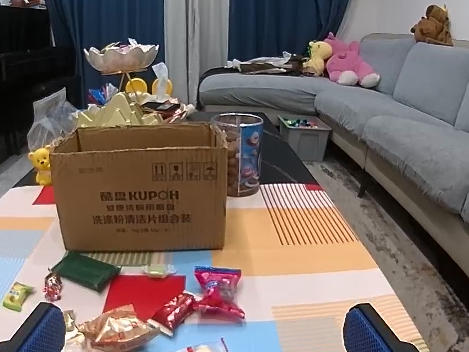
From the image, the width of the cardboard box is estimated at 22.8 centimetres.
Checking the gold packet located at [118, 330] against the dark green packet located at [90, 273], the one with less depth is the gold packet.
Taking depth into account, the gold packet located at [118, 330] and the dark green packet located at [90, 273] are 14.0 centimetres apart.
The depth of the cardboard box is 42.8 centimetres.
